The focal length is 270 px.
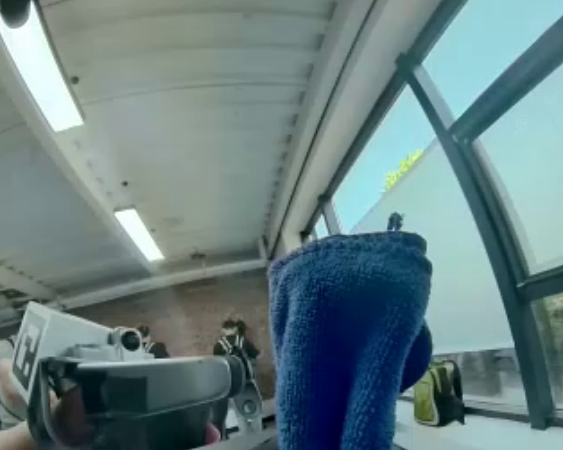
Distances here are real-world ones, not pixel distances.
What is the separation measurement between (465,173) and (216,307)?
4084 millimetres

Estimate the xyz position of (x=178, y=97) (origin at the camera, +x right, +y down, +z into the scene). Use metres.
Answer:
(-0.755, -0.946, 1.992)

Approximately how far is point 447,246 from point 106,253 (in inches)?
155.74

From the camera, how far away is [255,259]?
460.2 centimetres

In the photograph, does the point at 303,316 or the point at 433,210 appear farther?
the point at 433,210

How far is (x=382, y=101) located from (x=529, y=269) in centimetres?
155.0

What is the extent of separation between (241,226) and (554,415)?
3.920 m

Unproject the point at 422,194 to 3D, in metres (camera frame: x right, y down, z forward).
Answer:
(0.904, -0.235, 1.663)

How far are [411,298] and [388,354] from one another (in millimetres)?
19

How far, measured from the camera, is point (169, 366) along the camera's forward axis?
5.54 inches

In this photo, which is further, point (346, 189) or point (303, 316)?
point (346, 189)

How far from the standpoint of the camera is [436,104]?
1395 millimetres

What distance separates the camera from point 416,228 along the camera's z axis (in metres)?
1.737

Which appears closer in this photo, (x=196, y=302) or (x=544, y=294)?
(x=544, y=294)

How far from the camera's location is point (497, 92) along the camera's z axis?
101.4 centimetres

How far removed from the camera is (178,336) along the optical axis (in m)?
4.068

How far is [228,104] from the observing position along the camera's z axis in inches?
85.39

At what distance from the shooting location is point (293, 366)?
7.5cm

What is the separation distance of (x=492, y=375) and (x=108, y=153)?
3.273m

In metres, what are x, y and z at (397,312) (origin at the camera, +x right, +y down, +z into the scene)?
(0.034, 0.025, 0.073)

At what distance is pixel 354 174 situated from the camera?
100.83 inches

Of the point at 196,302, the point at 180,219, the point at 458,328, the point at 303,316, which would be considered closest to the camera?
the point at 303,316

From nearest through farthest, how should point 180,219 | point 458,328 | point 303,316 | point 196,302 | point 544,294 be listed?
1. point 303,316
2. point 544,294
3. point 458,328
4. point 180,219
5. point 196,302
